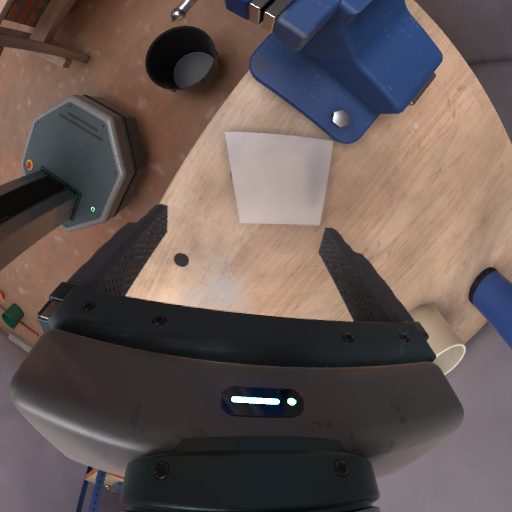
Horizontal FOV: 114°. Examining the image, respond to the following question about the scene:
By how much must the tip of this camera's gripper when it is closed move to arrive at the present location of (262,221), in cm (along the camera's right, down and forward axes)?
(1.5, -1.4, 5.7)

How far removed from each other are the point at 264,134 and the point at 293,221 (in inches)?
3.68

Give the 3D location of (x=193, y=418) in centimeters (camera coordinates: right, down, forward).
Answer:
(-1.3, 3.4, 4.5)

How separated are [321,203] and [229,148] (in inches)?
4.22

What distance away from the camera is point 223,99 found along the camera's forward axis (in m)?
0.935

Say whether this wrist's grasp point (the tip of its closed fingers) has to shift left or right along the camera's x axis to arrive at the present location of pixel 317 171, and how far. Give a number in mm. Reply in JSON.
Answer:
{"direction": "right", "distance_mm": 69}

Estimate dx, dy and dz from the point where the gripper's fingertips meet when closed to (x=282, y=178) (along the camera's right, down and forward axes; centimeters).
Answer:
(3.4, -5.4, 3.6)

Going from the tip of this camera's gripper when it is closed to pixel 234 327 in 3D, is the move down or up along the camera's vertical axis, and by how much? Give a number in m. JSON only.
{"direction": "down", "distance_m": 0.043}

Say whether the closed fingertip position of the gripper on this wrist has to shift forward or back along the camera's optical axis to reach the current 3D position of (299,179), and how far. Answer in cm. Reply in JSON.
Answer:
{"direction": "forward", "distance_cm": 3.6}

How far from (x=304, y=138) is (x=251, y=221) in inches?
3.91

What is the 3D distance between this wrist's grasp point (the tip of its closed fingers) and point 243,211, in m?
0.056

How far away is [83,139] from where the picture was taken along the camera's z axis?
745mm

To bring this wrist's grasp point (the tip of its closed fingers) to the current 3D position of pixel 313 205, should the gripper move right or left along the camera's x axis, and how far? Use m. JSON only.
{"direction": "right", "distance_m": 0.067}

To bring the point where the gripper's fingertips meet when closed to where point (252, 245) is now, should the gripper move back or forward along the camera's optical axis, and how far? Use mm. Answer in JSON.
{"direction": "forward", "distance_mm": 78}

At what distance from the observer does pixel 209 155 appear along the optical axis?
23.7cm

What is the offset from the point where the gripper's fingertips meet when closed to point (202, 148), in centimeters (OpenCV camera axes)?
(-4.4, -8.3, 2.7)

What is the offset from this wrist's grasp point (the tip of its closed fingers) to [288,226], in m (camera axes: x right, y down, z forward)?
(0.043, -0.010, 0.069)

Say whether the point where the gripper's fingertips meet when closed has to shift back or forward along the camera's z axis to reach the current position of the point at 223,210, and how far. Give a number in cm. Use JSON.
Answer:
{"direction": "forward", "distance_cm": 5.8}

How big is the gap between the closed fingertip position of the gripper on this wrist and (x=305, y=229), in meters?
0.094

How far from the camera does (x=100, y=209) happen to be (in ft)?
2.890
